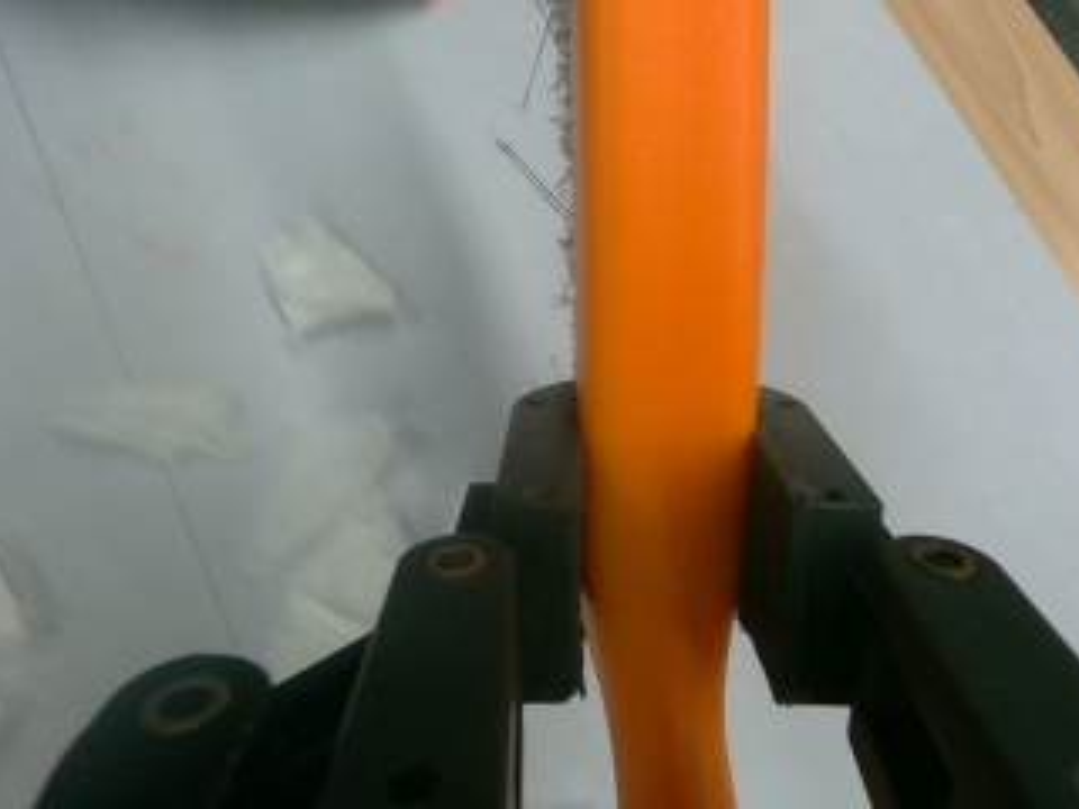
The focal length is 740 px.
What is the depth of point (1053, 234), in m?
0.302
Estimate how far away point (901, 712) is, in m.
0.068
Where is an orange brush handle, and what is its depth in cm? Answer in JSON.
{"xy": [672, 55], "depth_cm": 7.9}
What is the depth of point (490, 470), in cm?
20.8
